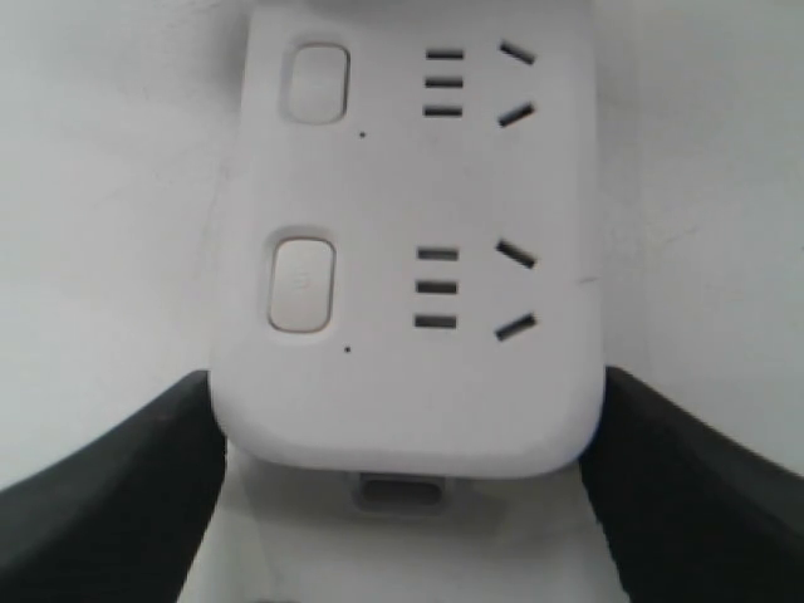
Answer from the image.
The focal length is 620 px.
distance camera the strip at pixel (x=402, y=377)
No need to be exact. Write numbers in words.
Ninety-nine millimetres
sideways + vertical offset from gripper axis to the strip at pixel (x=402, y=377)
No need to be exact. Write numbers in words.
Left one millimetre, then up twenty-two millimetres
